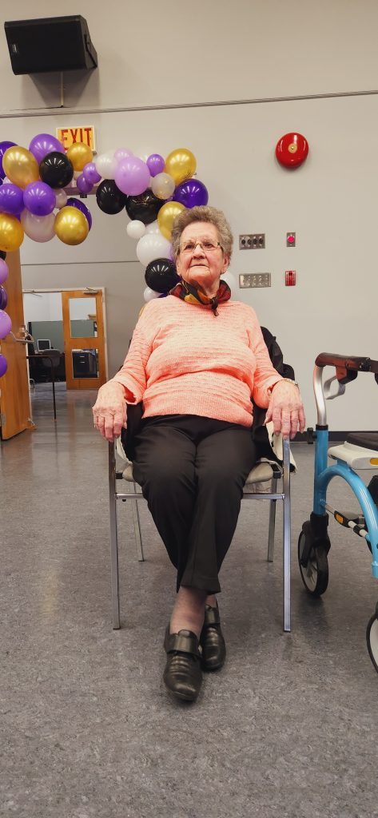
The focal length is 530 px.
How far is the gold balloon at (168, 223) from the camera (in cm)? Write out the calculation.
Opposite edges: (179, 203), (164, 237)
Real size ≈ 23.4 cm
Size in pixels = √((179 - 164)² + (237 - 203)²) = 37 px
Distance = focal length × real size / size in pixels = 530 × 23.4 / 37 = 335.2 cm
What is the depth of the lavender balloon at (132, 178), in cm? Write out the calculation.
Opposite edges: (132, 155), (132, 196)
Real size ≈ 25.1 cm
Size in pixels = 196 - 155 = 41 px
Distance = focal length × real size / size in pixels = 530 × 25.1 / 41 = 324.5 cm
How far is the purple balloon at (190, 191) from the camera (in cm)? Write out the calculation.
Opposite edges: (173, 193), (208, 193)
Real size ≈ 21.9 cm
Size in pixels = 208 - 173 = 35 px
Distance = focal length × real size / size in pixels = 530 × 21.9 / 35 = 331.6 cm
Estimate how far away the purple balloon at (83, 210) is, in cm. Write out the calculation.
Opposite edges: (68, 198), (91, 224)
Real size ≈ 24.5 cm
Size in pixels = √((91 - 68)² + (224 - 198)²) = 35 px
Distance = focal length × real size / size in pixels = 530 × 24.5 / 35 = 371.0 cm
